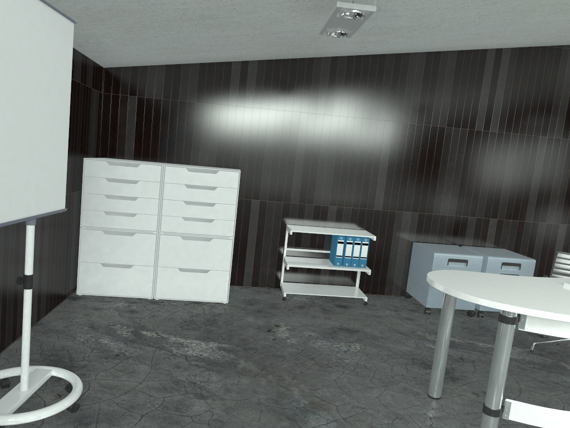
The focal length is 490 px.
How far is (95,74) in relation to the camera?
4319 mm

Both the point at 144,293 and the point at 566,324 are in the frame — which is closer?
the point at 566,324

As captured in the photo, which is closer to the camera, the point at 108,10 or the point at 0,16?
the point at 0,16

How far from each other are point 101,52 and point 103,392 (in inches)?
104

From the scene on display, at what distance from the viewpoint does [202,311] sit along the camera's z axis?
4.09 metres

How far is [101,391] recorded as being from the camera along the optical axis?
2.63m

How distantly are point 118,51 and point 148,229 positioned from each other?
146cm

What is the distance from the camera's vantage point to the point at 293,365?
3.18 meters

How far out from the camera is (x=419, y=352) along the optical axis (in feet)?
11.8

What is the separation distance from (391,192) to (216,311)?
6.89 feet

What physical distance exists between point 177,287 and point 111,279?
22.1 inches

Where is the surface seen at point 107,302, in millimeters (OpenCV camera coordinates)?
(-1466, 734, 4081)

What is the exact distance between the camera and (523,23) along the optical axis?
391 centimetres

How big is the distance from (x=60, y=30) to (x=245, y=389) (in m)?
2.10

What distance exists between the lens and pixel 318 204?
16.0ft

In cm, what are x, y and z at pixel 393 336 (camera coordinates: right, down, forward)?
(86, 96, 389)

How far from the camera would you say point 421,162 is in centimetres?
493

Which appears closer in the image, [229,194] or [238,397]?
[238,397]

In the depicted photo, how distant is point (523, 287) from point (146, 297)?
3.00 meters

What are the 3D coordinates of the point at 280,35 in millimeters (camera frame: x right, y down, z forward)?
(-32, -1366, 3792)

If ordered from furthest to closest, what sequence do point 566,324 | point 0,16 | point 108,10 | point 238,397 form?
point 108,10
point 238,397
point 566,324
point 0,16

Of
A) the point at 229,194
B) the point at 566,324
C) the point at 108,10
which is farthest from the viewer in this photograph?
the point at 229,194

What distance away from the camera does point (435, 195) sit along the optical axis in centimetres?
499
